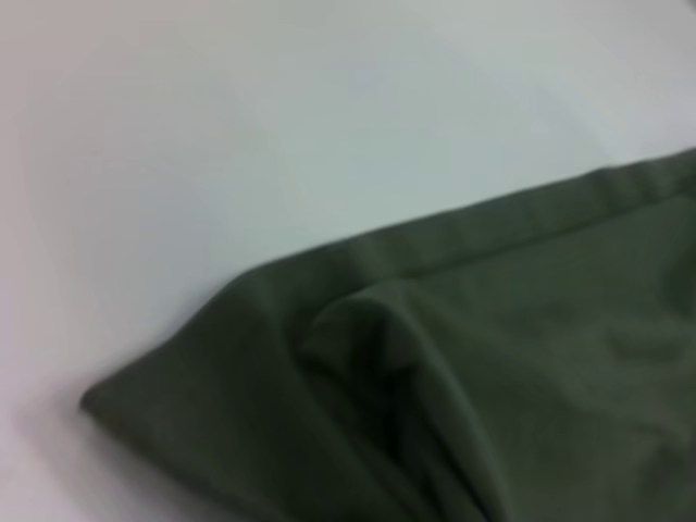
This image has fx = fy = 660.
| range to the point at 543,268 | 34 centimeters |
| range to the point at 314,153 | 31 centimeters |
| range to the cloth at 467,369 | 27 centimeters |
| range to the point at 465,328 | 29 centimeters |
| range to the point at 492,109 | 41 centimeters |
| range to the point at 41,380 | 20 centimeters |
